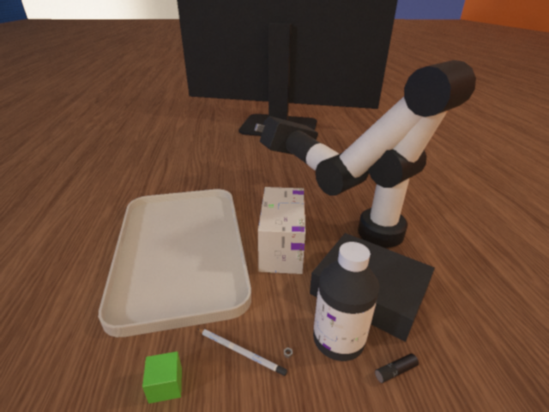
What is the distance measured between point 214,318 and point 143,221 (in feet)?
0.879

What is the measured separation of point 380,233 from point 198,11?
757 millimetres

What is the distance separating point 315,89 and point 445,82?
590mm

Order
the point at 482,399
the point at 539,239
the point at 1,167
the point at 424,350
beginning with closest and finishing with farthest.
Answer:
the point at 482,399 → the point at 424,350 → the point at 539,239 → the point at 1,167

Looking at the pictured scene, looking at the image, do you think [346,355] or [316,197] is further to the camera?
[316,197]

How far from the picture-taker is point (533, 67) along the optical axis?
6.039 ft

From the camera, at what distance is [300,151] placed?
23.69 inches

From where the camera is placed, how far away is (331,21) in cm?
84.5

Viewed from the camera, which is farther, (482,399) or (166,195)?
(166,195)

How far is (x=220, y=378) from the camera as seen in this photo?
371 mm

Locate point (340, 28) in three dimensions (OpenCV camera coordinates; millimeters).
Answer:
(168, -447, 850)

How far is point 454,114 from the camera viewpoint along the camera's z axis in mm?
1146

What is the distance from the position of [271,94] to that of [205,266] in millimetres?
601

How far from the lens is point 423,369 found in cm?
38.2

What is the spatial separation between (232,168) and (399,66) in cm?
145.2

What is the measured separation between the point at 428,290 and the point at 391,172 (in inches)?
6.93

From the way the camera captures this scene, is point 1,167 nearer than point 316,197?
No

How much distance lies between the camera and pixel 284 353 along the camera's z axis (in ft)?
1.284

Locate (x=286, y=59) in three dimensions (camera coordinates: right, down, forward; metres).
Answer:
(0.033, -0.386, 0.889)

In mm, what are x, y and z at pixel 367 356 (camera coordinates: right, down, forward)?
(109, 176, 394)

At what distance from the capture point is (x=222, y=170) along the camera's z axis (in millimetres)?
786

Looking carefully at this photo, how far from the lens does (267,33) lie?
888mm

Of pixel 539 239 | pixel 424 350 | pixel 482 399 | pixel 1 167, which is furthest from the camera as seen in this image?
pixel 1 167
